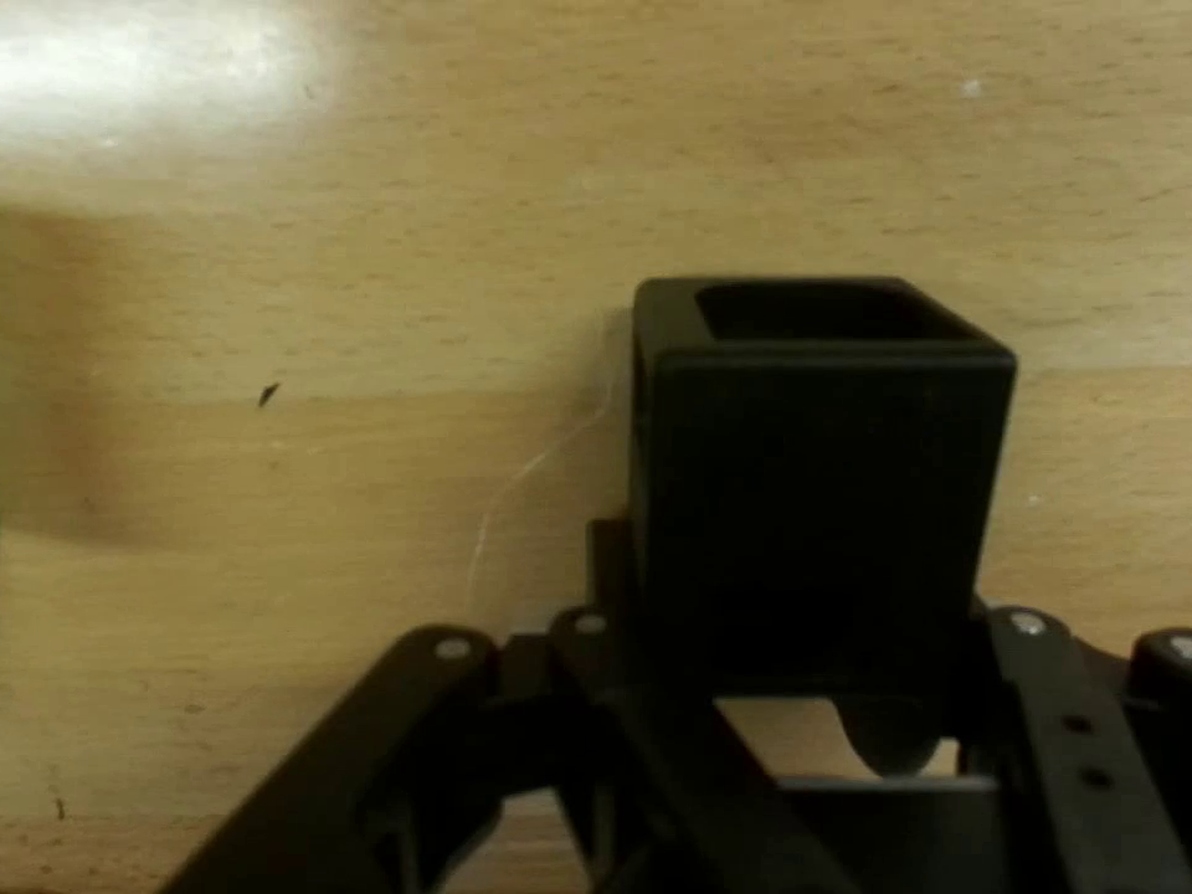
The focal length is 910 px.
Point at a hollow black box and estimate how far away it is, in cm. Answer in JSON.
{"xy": [818, 386], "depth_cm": 11.2}
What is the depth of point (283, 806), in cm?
9.0
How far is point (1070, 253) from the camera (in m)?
0.149
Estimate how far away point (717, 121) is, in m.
0.144
